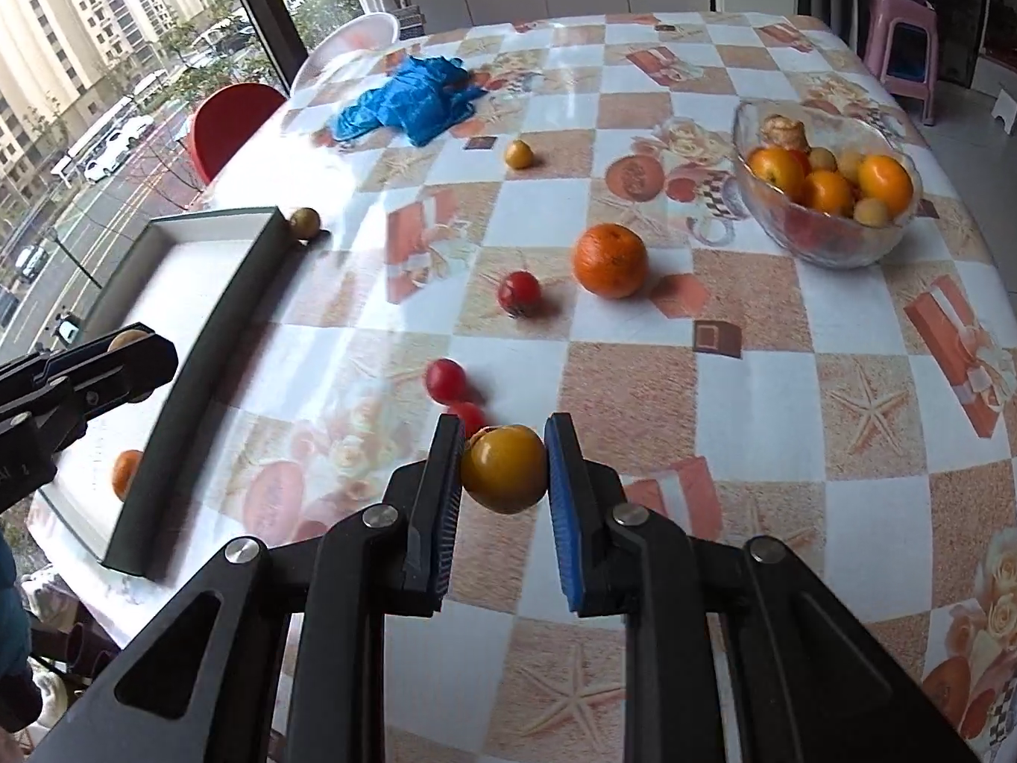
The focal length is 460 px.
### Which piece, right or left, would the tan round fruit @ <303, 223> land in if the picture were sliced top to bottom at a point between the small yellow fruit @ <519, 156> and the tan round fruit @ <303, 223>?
Left

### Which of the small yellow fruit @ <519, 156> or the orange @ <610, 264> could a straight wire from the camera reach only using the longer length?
The small yellow fruit

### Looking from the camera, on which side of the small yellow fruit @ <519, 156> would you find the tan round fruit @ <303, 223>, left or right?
Left

